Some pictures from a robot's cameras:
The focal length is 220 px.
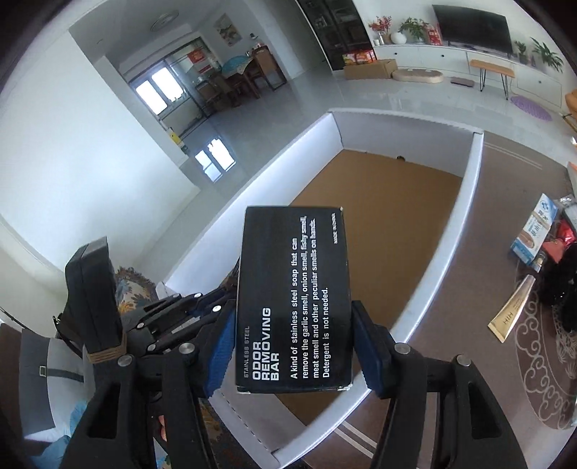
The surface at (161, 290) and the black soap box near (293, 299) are 28.1 centimeters apart.
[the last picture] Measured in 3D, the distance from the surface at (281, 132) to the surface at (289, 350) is 231.1 centimeters.
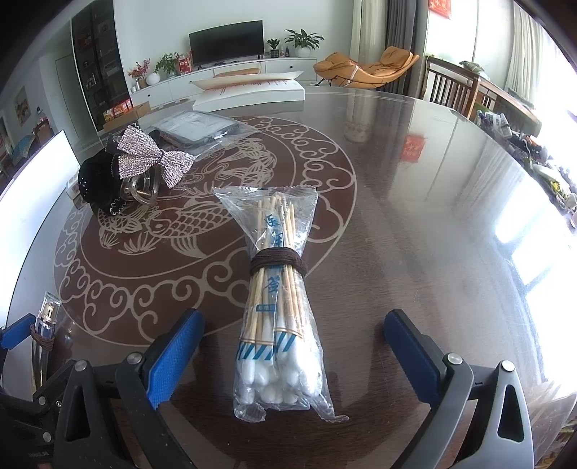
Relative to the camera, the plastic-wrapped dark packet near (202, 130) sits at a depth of 24.8 centimeters.
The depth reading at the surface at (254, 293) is 9.8 centimeters.
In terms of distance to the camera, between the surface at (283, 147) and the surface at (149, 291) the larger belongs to the surface at (283, 147).
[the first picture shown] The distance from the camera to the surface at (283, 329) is 10.0 centimeters.
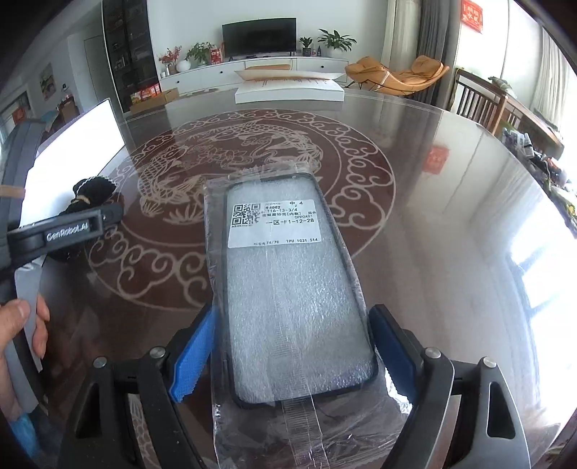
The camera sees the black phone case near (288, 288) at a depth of 12.7 centimeters.
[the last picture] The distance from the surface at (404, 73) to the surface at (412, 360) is 248.7 centimeters.
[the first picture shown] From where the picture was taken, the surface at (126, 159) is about 124.6 centimeters away.
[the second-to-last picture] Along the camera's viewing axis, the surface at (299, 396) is 7.1 centimeters out.
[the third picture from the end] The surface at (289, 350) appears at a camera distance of 9.6 centimeters.
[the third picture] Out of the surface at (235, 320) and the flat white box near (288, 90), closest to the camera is the surface at (235, 320).
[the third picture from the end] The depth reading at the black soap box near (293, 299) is 10.5 centimeters.
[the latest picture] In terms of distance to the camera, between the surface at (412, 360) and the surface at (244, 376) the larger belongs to the surface at (244, 376).
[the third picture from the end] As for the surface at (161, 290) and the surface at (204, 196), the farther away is the surface at (204, 196).
